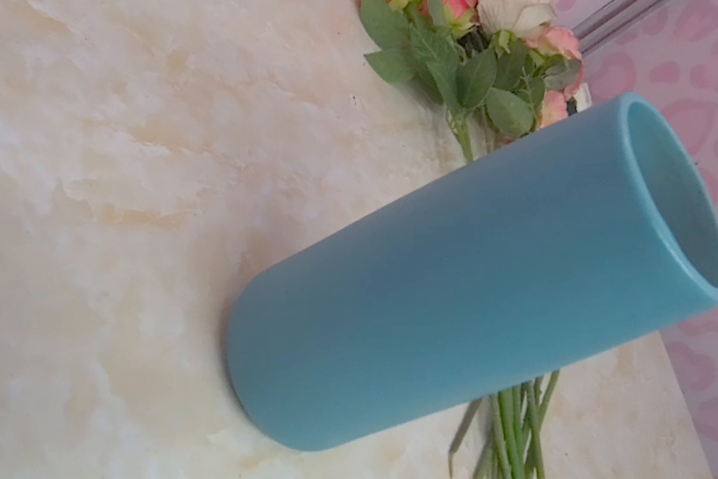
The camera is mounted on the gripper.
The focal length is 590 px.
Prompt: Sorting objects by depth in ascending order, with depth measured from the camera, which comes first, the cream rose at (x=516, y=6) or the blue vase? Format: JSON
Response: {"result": "the blue vase"}

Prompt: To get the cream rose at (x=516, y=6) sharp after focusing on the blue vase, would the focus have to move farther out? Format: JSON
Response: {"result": "yes"}

